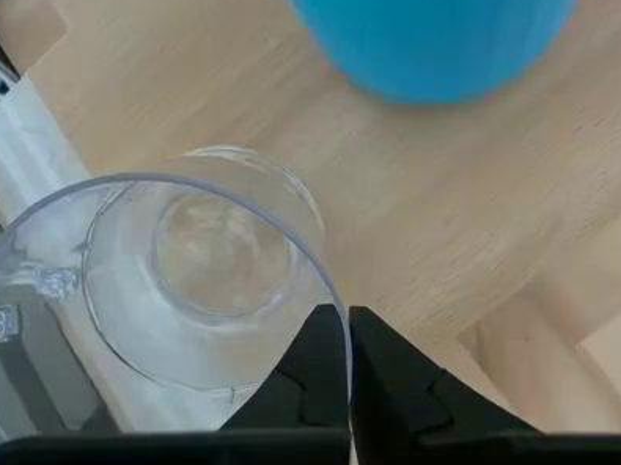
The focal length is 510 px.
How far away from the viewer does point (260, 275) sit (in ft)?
0.505

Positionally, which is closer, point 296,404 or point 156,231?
point 296,404

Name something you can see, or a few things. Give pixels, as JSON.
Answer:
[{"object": "clear glass cup", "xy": [191, 274]}]

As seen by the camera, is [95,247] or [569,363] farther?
[569,363]

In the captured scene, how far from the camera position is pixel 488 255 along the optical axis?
16.5 centimetres

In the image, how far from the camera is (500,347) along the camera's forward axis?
0.299 meters

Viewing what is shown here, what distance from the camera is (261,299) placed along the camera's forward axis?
152 millimetres

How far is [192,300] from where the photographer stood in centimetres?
15.1

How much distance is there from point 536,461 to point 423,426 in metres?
0.025

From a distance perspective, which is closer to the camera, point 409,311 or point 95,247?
point 95,247

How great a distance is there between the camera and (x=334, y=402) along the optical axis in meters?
0.066

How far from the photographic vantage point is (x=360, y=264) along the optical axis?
17.6 centimetres

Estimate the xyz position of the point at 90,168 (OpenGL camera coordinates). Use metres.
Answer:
(-0.091, 0.026, -0.209)

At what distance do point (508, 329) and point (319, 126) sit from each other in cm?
18.6

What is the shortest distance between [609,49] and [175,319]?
159 mm

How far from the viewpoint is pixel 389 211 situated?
0.176 metres

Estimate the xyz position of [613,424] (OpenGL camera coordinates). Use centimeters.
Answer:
(16.7, -10.6, -27.9)

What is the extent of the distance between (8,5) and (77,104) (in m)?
0.291
